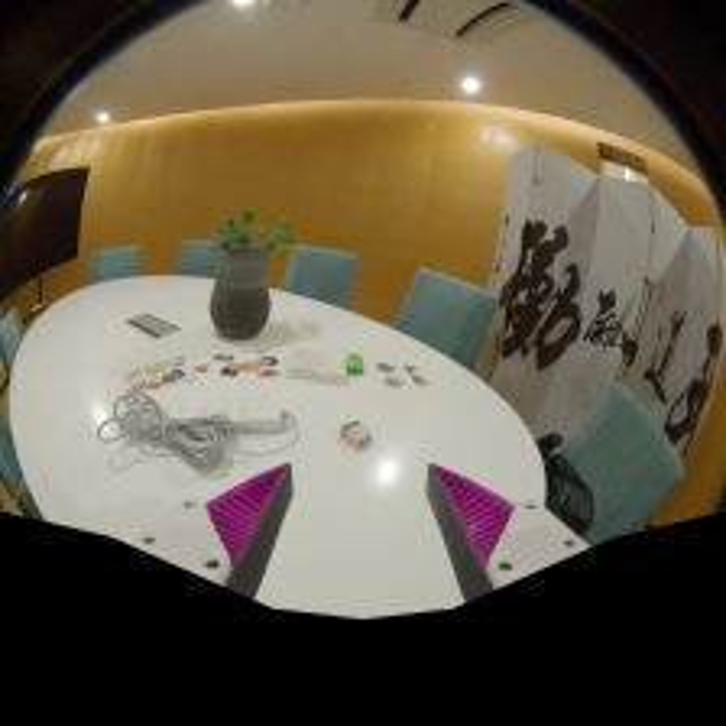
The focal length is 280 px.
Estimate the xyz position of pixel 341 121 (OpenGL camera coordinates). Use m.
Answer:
(-0.230, 2.557, -2.173)

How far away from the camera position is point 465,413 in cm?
67.4

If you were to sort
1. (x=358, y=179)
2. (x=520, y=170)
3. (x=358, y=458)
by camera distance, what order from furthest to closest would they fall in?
(x=358, y=179)
(x=520, y=170)
(x=358, y=458)

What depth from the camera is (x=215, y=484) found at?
36.7 cm

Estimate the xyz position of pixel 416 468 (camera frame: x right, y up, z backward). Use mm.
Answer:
(96, -193, -485)

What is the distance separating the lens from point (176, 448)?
15.71 inches

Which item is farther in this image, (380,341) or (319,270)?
(319,270)

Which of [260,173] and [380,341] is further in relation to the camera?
[260,173]

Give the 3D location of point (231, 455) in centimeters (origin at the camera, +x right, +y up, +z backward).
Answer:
(-22.5, -16.0, -42.9)

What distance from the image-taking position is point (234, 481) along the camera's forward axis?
384 millimetres

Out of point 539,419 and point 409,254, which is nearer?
point 539,419

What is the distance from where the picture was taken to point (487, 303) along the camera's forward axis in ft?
3.943

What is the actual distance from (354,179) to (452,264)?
130.7cm

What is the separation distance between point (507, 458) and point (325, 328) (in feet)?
2.437

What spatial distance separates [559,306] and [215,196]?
3402 millimetres

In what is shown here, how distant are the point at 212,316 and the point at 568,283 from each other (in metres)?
1.596

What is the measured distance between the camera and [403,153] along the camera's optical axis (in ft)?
7.129

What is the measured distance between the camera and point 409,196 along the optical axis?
2.345m

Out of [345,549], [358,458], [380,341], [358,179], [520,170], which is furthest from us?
[358,179]

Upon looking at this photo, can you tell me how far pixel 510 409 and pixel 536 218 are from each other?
0.974m

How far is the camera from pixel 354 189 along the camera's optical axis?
8.181 feet

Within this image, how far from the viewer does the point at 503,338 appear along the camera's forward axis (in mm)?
1355

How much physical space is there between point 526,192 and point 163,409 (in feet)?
5.381
